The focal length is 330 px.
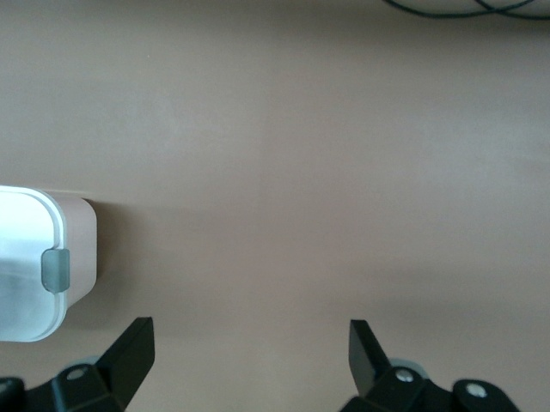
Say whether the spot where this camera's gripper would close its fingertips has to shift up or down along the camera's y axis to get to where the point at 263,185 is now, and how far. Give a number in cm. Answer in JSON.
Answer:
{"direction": "up", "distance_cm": 10.0}

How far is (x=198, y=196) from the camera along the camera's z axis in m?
0.627

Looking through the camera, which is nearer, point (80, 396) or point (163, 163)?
point (80, 396)

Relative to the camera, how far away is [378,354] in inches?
4.64

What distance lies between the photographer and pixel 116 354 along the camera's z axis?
0.126 m

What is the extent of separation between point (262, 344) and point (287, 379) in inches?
3.40

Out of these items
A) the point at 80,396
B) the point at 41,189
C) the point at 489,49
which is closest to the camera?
the point at 80,396

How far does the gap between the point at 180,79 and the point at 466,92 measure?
523 millimetres

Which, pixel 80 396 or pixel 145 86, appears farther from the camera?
pixel 145 86

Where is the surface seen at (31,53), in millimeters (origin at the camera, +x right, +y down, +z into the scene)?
(-461, -289, 618)

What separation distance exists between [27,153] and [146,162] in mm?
232

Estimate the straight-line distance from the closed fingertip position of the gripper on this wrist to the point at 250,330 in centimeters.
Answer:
51.3

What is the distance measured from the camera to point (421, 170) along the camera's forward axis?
610 mm

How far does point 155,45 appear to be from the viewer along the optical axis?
0.609m

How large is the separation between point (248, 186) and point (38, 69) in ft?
1.487

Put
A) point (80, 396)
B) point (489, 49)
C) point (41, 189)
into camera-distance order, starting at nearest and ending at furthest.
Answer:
point (80, 396) < point (489, 49) < point (41, 189)

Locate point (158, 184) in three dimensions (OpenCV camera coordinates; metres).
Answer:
(-0.224, -0.042, 0.627)

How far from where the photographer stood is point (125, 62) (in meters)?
0.613

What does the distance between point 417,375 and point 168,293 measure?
606 millimetres

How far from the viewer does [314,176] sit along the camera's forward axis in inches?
24.29

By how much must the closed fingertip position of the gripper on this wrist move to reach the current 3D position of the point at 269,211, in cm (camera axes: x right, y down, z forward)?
(-0.4, -5.2, 46.1)

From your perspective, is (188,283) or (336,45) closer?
(336,45)

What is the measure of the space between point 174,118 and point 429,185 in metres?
0.490

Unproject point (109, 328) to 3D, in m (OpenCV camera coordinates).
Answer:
(-0.331, 0.239, 0.651)

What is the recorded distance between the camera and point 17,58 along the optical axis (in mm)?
619

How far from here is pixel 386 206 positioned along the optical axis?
617 mm

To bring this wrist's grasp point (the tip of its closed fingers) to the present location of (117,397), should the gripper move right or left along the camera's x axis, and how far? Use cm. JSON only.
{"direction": "left", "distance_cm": 4.5}
